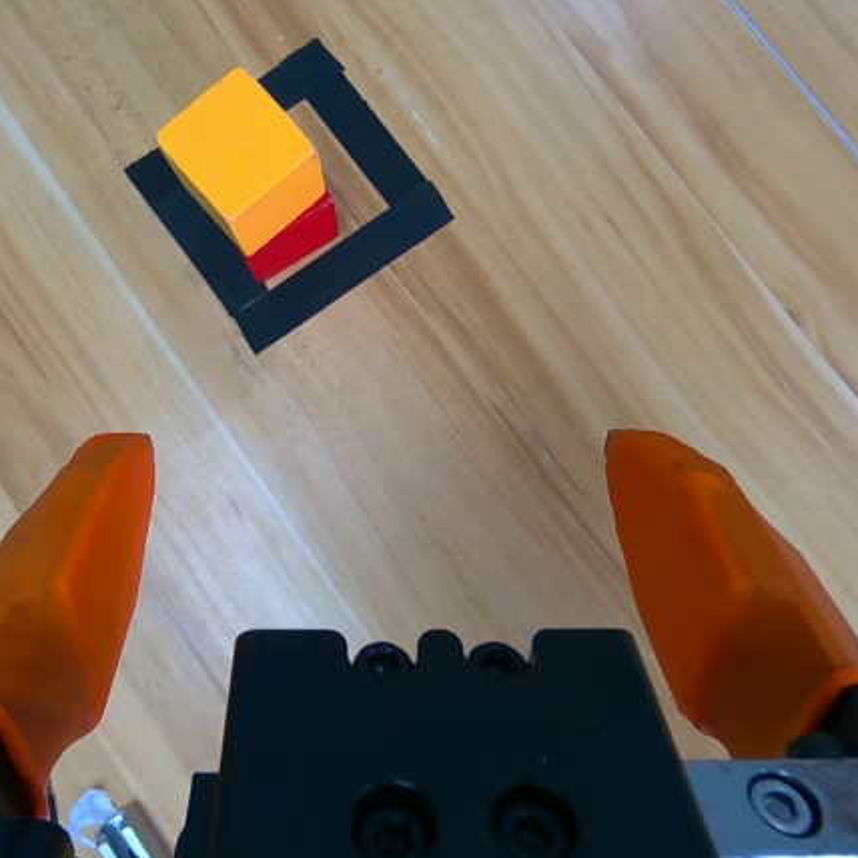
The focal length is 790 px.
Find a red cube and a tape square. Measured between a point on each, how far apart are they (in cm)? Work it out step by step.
Red cube: pixel (299, 237), depth: about 31.1 cm
Tape square: pixel (383, 175), depth: about 33.7 cm
Offset in the image plane: about 4.8 cm
Depth offset = 33.7 - 31.1 = 2.6 cm
Distance = sqrt(offset in the image plane^2 + depth offset^2) = sqrt(4.8^2 + 2.6^2) = 5.5 cm
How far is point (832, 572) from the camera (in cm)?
31.1
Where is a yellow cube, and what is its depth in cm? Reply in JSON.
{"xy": [241, 159], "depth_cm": 25.7}
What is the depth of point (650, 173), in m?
0.333
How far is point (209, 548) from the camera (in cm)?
32.3
